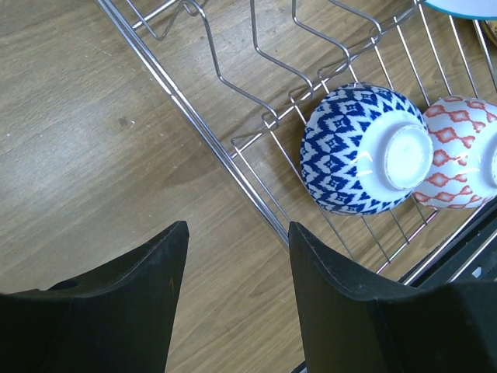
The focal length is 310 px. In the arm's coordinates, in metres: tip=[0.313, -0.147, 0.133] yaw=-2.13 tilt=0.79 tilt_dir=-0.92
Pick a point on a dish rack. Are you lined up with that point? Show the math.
Dish rack: at (389, 43)
Where the gripper would land, going straight down: (197, 193)
Offset right in the image ≈ 0.191 m
Offset up in the image ≈ 0.138 m
Image right, in the arm's axes = (cos(yaw), sin(yaw)) = (cos(-2.13), sin(-2.13)) = (-0.531, -0.848)
Image up, in the arm's axes = (-sin(yaw), cos(yaw)) = (0.848, -0.531)
Move = offset right × image right + offset up × image up = 0.191 × (-0.531, -0.848) + 0.138 × (0.848, -0.531) = (0.016, -0.235) m
Target = tip + move = (0.313, -0.147) + (0.016, -0.235) = (0.329, -0.382) m
Distance to move = √(0.016² + (-0.235)²) = 0.236 m
Lined up (within 0.02 m)? 0.236 ≥ 0.02, so no
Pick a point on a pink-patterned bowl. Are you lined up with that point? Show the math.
Pink-patterned bowl: at (461, 179)
Where the gripper would land, going straight down: (197, 193)
Offset right in the image ≈ 0.221 m
Offset up in the image ≈ 0.009 m
Image right, in the arm's axes = (cos(yaw), sin(yaw)) = (cos(-2.13), sin(-2.13)) = (-0.531, -0.848)
Image up, in the arm's axes = (-sin(yaw), cos(yaw)) = (0.848, -0.531)
Move = offset right × image right + offset up × image up = 0.221 × (-0.531, -0.848) + 0.009 × (0.848, -0.531) = (-0.110, -0.192) m
Target = tip + move = (0.313, -0.147) + (-0.110, -0.192) = (0.203, -0.339) m
Distance to move = √((-0.110)² + (-0.192)²) = 0.221 m
Lined up (within 0.02 m)? 0.221 ≥ 0.02, so no
